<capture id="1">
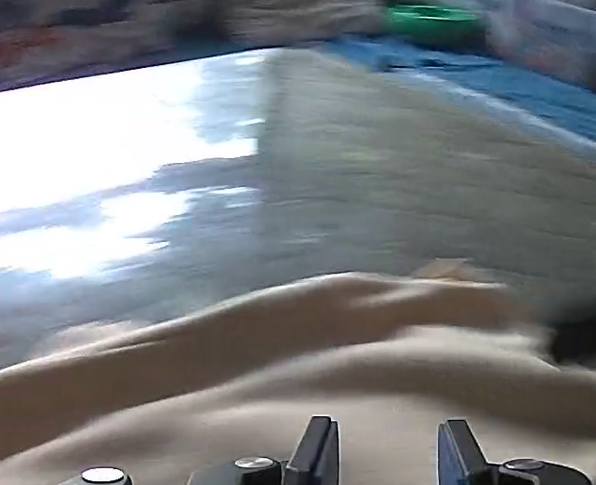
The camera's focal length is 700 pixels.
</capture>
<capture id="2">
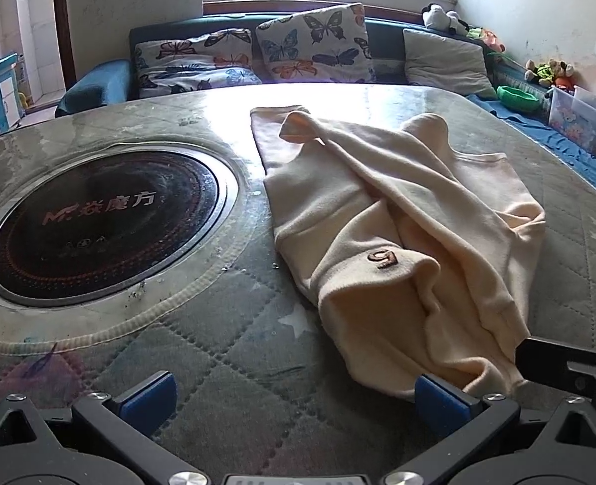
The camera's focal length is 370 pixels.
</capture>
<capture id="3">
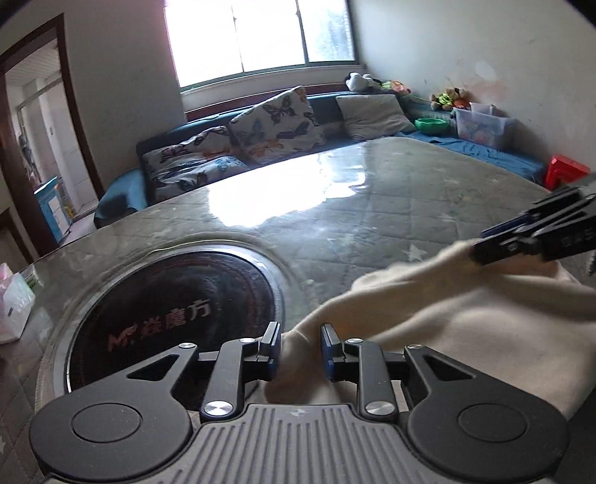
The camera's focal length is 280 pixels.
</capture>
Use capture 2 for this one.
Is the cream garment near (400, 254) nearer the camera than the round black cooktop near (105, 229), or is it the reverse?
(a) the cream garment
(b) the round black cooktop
a
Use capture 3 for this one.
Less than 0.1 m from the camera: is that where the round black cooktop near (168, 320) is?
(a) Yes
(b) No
b
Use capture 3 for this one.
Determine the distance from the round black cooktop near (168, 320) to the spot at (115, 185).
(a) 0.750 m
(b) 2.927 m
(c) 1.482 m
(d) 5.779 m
c
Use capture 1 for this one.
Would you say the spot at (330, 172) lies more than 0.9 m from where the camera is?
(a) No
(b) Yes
a
